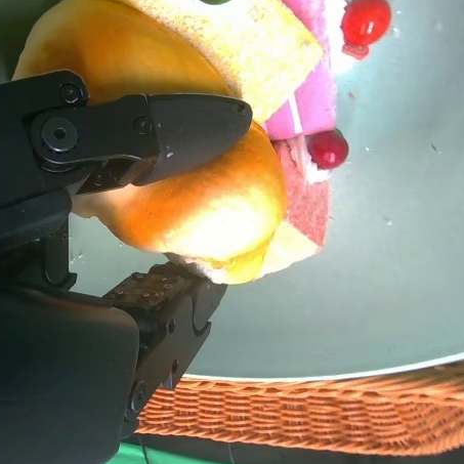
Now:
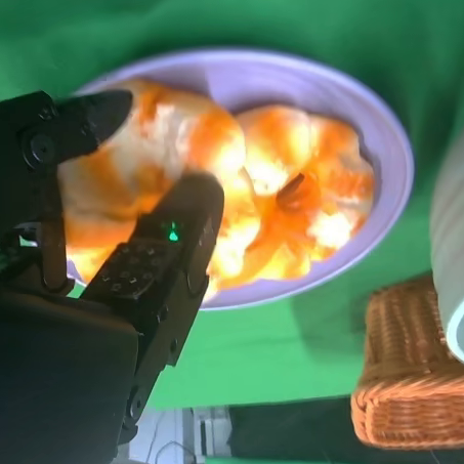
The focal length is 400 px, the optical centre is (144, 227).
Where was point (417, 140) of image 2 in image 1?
hidden
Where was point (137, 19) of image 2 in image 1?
out of view
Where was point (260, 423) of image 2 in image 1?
hidden
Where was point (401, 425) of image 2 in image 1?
hidden
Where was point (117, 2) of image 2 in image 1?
out of view
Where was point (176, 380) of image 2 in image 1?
out of view
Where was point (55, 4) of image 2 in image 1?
out of view
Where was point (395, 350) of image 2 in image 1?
hidden
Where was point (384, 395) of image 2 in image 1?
hidden
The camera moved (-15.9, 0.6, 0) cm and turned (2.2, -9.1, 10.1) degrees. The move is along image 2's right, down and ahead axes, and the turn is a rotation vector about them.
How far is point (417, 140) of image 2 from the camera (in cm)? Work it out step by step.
Match in image 1: hidden, so can't triangulate
Depth ≈ 18.8 cm
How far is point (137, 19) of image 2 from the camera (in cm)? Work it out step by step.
Match in image 1: out of view, so can't triangulate
Depth ≈ 15.1 cm
